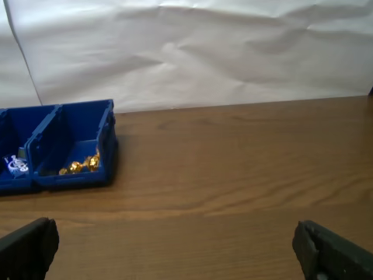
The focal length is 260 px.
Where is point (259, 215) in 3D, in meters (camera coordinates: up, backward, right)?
(-0.095, -0.322, 0.091)

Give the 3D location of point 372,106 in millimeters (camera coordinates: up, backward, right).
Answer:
(78, -599, 430)

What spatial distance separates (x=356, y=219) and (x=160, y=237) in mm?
237

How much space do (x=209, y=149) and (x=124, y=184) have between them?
16.2 cm

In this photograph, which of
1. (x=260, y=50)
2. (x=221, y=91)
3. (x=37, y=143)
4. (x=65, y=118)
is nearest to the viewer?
(x=37, y=143)

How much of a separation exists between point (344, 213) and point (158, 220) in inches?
9.18

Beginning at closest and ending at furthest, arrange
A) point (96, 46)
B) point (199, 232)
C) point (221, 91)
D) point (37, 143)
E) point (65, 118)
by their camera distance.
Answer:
point (199, 232)
point (37, 143)
point (65, 118)
point (96, 46)
point (221, 91)

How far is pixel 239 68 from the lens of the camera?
22.86 inches

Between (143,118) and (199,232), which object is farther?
(143,118)

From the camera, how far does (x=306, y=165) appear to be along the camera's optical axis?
1.345ft

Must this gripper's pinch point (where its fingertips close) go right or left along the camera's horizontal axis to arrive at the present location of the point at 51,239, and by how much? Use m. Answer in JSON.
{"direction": "left", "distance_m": 0.047}

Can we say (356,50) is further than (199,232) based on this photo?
Yes

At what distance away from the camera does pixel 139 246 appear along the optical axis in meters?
0.29

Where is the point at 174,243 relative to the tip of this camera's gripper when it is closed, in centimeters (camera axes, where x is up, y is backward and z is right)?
(-8.7, -18.9, -1.1)

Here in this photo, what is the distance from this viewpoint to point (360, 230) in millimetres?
297

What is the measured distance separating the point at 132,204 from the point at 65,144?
0.631 ft

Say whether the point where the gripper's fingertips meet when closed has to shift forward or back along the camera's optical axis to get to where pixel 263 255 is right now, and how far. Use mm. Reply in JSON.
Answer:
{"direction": "forward", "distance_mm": 174}

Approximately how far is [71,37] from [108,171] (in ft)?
1.01

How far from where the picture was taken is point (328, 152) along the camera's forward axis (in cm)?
44.1

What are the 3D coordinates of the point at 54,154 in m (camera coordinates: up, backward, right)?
(-0.024, -0.400, -0.213)

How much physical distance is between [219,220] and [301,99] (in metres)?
0.46

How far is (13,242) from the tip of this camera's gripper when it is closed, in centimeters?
5.5

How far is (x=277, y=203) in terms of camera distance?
1.111ft

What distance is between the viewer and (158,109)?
616 millimetres

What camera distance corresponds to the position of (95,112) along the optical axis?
0.47 meters

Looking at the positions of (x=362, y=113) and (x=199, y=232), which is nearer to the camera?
(x=199, y=232)

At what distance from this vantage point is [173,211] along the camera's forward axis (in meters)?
0.33
